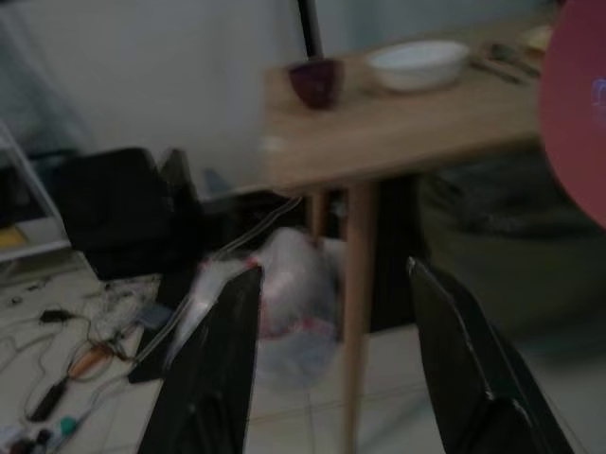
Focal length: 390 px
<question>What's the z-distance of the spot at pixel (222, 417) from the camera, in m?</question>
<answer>0.069 m</answer>
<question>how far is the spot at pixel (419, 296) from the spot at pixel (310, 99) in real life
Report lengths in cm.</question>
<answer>55.4 cm</answer>
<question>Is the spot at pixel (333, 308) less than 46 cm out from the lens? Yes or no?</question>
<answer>no</answer>
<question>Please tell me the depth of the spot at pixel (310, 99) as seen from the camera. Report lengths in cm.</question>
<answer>61.2 cm</answer>
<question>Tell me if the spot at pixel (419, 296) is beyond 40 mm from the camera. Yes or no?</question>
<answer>yes</answer>
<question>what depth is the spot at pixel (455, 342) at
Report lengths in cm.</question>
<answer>7.9 cm</answer>
